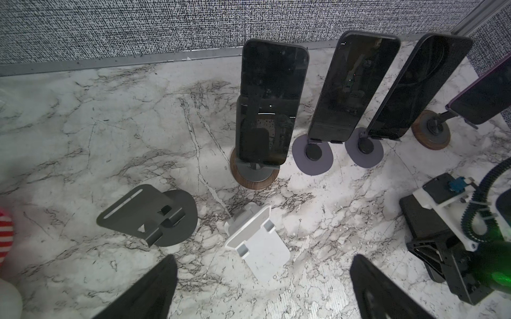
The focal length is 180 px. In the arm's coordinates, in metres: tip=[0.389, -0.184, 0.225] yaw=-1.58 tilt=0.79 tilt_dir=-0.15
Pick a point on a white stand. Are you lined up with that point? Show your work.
White stand: pixel (254, 221)
Where the gripper would land if lowered vertically: (243, 238)
Gap right in the picture ≈ 0.008 m
Gap up in the picture ≈ 0.024 m
Picture right, in the arm's axes = (cos(yaw), sin(yaw)) = (cos(-1.58), sin(-1.58)) = (-0.009, -1.000)
Picture up, in the arm's axes = (-sin(yaw), cos(yaw)) = (1.000, -0.009)
Move = gap right * picture right + gap up * picture up = 0.008 * (-0.009, -1.000) + 0.024 * (1.000, -0.009) = (0.024, -0.008) m
New position = tip + move = (0.389, -0.184) + (0.024, -0.008) = (0.413, -0.192) m
Length of the move = sqrt(0.024^2 + (-0.008)^2) = 0.025 m
Lined up (within 0.02 m)? 0.025 >= 0.02, so no
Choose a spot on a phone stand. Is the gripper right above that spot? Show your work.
Phone stand: pixel (153, 215)
Where the gripper would land if lowered vertically: (243, 238)
Gap right in the picture ≈ -0.117 m
Gap up in the picture ≈ 0.032 m
Picture right, in the arm's axes = (cos(yaw), sin(yaw)) = (cos(-1.58), sin(-1.58)) = (-0.009, -1.000)
Picture up, in the arm's axes = (-sin(yaw), cos(yaw)) = (1.000, -0.009)
Move = gap right * picture right + gap up * picture up = -0.117 * (-0.009, -1.000) + 0.032 * (1.000, -0.009) = (0.033, 0.117) m
New position = tip + move = (0.389, -0.184) + (0.033, 0.117) = (0.422, -0.067) m
Length of the move = sqrt(0.033^2 + 0.117^2) = 0.122 m
Lined up (within 0.02 m)? 0.122 >= 0.02, so no
